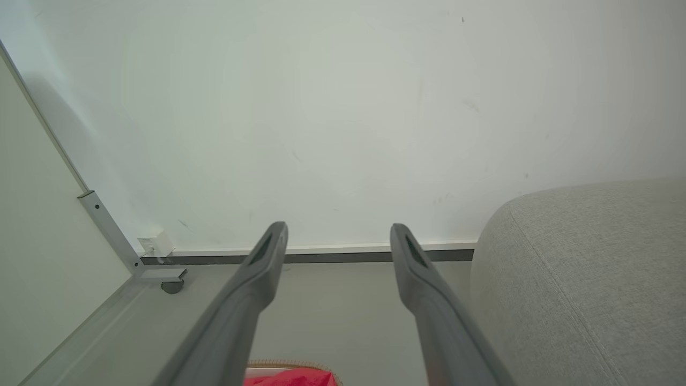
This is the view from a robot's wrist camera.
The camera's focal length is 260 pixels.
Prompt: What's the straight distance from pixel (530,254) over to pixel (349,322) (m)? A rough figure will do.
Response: Roughly 0.46 metres

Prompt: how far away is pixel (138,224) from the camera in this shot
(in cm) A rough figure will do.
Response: Roughly 93 centimetres

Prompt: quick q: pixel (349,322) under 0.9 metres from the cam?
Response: Yes

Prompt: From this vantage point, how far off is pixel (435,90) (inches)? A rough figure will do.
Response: Roughly 21 inches

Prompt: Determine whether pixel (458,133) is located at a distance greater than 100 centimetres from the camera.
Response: No

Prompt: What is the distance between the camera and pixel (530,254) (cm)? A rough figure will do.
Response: Roughly 32 centimetres

